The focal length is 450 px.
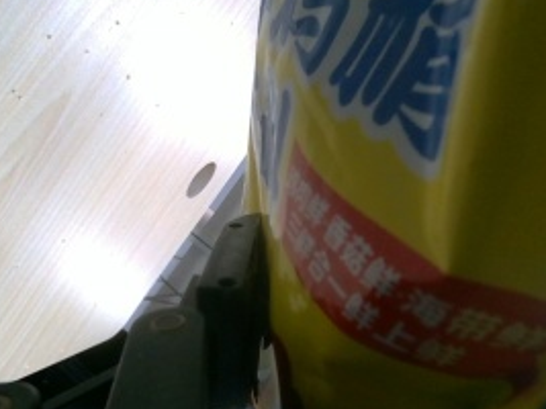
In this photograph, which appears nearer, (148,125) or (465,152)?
(465,152)

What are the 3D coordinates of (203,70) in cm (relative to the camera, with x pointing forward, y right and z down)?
(36.1, -5.5, -10.7)

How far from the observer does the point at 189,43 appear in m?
0.325

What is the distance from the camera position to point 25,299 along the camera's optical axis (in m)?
0.356

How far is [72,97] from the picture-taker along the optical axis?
0.851 feet

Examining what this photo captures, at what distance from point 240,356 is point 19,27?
0.637 feet

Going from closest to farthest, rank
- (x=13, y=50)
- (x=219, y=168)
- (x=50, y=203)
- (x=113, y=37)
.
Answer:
(x=13, y=50) → (x=113, y=37) → (x=50, y=203) → (x=219, y=168)

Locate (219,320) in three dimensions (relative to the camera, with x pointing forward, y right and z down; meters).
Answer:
(0.079, -0.009, 0.021)

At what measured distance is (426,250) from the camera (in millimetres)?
52

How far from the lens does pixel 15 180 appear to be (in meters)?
0.263

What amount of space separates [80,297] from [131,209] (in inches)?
4.28

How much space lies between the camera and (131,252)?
0.470m

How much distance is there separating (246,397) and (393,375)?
0.111 ft

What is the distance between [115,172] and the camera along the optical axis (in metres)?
0.351

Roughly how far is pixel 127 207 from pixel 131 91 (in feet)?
0.424

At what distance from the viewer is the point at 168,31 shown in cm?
29.9

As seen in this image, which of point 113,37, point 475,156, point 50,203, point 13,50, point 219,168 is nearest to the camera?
point 475,156

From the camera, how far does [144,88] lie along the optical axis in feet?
1.032

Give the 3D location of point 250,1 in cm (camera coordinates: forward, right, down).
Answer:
(35.2, -1.7, -15.8)

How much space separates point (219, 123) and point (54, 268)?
19.9 centimetres

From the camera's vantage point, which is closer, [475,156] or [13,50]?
[475,156]

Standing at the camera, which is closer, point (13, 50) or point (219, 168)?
point (13, 50)

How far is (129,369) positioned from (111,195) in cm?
32.9
